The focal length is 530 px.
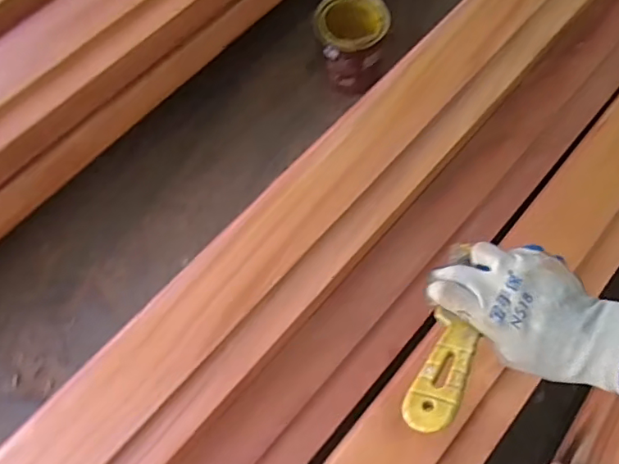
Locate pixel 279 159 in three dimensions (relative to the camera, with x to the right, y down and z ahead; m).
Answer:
(-0.047, -0.117, 0.858)

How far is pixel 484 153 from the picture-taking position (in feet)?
2.149

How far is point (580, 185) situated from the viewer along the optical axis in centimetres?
68.4

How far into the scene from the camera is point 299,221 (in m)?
0.590

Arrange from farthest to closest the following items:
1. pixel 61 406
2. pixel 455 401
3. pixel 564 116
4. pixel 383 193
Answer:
pixel 564 116 → pixel 383 193 → pixel 61 406 → pixel 455 401

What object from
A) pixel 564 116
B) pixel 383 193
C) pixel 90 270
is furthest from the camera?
pixel 90 270

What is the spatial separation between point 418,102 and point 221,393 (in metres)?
0.405

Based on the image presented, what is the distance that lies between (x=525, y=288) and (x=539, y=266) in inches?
0.86

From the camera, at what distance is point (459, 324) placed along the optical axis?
0.411 m

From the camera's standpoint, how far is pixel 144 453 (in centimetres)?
53.4

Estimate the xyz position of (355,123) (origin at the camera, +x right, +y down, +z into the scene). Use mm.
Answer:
(56, -130, 630)

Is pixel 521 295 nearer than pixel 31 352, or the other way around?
pixel 521 295

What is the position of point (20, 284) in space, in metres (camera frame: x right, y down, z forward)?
(-0.401, 0.073, 0.769)

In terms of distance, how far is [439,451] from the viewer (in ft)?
1.829

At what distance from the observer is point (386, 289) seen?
24.99 inches

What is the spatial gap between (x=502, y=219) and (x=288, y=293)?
0.287m

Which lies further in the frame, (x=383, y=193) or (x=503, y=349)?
(x=383, y=193)

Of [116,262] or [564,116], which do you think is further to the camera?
[116,262]

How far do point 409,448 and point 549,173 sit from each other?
39.4cm

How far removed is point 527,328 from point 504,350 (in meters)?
0.028

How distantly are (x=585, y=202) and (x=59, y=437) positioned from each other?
2.184 feet

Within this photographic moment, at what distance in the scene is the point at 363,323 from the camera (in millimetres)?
627

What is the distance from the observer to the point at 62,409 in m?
0.530
